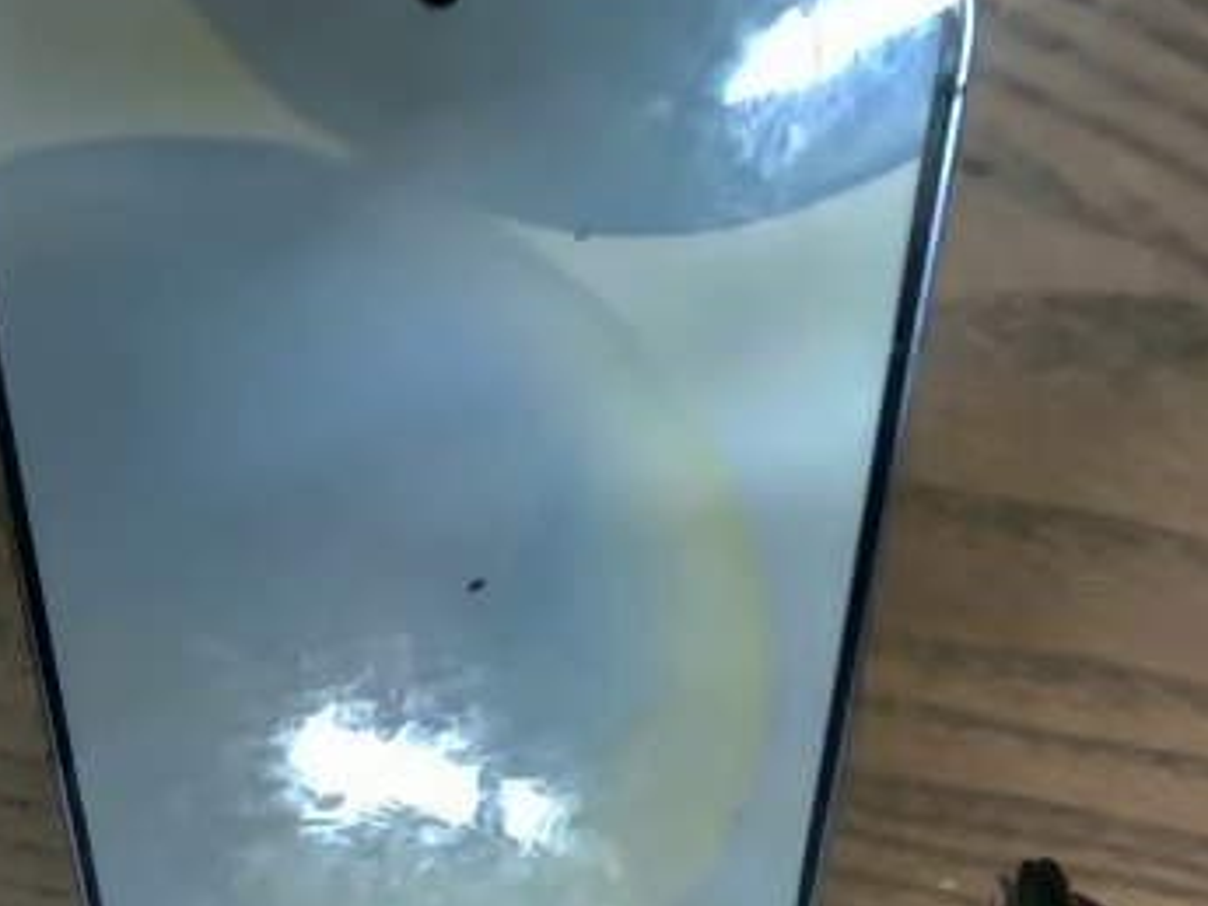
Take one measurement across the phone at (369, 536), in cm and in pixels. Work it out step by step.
Real size: about 7.5 cm
Edge pixels: (15, 536), (877, 536)
Size in the image = 877 - 15 = 862 px
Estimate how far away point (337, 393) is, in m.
0.09
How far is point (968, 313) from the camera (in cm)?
9.7
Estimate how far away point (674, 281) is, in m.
0.09
